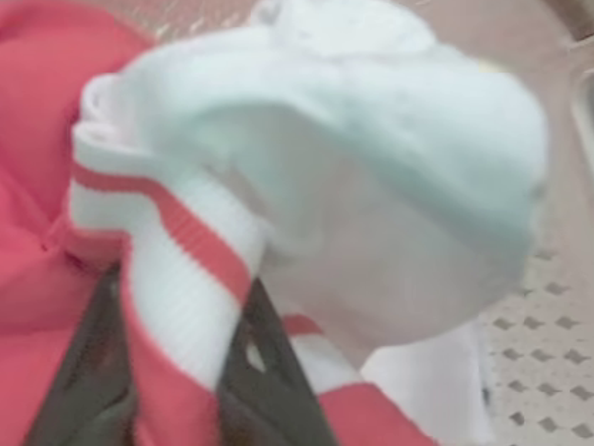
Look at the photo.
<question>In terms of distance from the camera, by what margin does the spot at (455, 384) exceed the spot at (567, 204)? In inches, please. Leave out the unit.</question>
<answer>2.1</answer>
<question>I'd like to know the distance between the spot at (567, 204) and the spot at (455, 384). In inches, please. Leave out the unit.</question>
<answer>3.7</answer>
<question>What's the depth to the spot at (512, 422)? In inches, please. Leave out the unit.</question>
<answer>11.3</answer>
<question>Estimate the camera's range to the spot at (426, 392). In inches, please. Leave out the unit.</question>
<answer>11.9</answer>
